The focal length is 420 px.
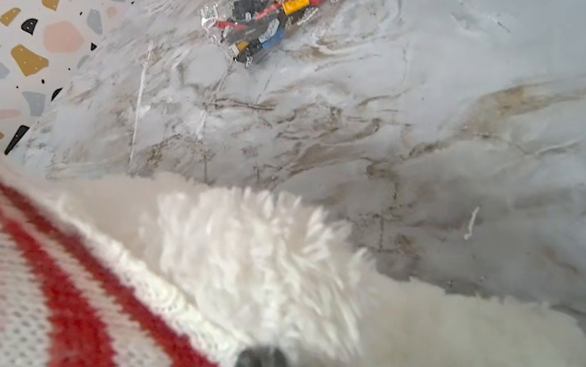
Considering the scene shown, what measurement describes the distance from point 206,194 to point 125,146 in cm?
34.7

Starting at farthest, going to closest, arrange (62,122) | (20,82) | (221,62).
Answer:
(20,82)
(62,122)
(221,62)

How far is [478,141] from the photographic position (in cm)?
24.9

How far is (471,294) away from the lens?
0.708 feet

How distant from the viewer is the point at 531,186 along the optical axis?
0.738ft

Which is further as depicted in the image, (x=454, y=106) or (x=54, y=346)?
(x=454, y=106)

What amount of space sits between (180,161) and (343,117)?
16.0 centimetres

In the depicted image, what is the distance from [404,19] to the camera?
0.323 meters

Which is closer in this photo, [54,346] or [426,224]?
[54,346]

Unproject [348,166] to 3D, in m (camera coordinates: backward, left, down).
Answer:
(-0.284, -0.036, -0.012)

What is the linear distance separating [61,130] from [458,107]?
1.640 ft

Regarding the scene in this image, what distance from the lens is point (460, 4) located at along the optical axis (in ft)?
0.995

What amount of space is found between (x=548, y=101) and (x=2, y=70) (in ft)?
2.340

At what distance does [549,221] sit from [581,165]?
32mm

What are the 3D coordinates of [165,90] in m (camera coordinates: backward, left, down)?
(-0.455, 0.146, -0.099)

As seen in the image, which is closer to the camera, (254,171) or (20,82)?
(254,171)

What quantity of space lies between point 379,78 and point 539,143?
0.113 m

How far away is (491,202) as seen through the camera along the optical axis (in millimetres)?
231

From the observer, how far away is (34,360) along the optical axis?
0.104 m

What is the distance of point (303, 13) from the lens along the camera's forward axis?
375 millimetres

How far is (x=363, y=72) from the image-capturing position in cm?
31.9

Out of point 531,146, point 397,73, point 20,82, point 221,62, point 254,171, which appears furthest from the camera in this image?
point 20,82

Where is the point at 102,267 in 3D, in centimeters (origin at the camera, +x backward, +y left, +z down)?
(-11.6, 5.4, 2.1)
